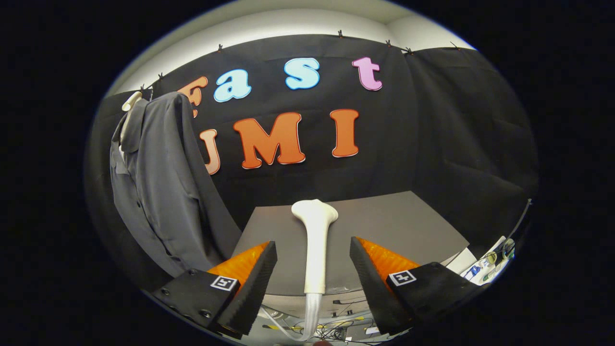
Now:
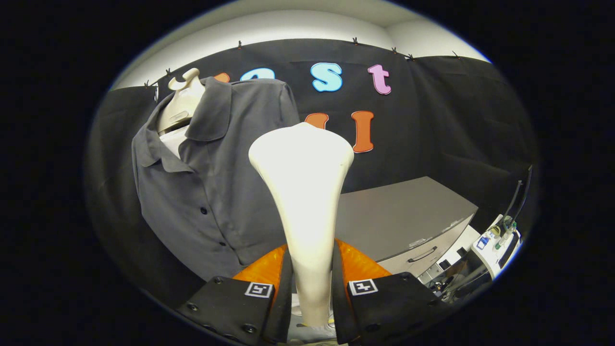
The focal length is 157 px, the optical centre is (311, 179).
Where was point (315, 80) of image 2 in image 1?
[288, 77]
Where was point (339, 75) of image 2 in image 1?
[316, 70]
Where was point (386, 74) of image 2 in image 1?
[376, 67]
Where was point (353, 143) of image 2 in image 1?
[333, 146]
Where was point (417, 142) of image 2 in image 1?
[415, 146]
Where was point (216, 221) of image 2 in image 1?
[146, 217]
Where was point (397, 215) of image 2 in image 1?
[328, 245]
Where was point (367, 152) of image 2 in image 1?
[351, 157]
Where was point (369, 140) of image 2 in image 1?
[353, 142]
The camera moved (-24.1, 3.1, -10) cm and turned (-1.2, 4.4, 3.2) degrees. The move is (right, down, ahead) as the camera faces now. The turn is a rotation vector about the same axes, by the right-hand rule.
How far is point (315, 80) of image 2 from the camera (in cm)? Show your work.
In image 1: (288, 77)
Lens distortion: too large to triangulate
Depth: about 78.9 cm
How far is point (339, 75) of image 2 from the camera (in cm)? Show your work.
In image 1: (316, 70)
Lens distortion: too large to triangulate
Depth: about 79.3 cm
